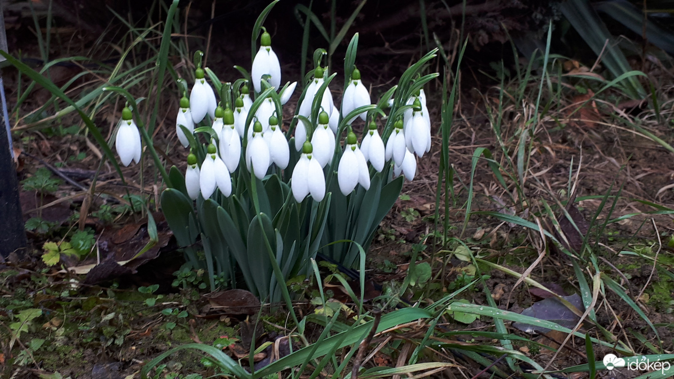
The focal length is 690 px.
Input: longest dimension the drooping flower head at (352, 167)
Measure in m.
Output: about 0.032 m
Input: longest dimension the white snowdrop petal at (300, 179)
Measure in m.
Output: about 0.026 m
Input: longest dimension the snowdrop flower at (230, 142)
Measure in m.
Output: about 0.034 m
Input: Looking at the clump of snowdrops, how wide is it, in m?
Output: about 0.147 m
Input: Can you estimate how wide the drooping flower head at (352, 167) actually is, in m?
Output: about 0.016 m
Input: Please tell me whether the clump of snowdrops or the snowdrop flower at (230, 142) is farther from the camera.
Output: the clump of snowdrops
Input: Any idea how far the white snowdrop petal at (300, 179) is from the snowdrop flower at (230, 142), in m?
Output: about 0.043 m
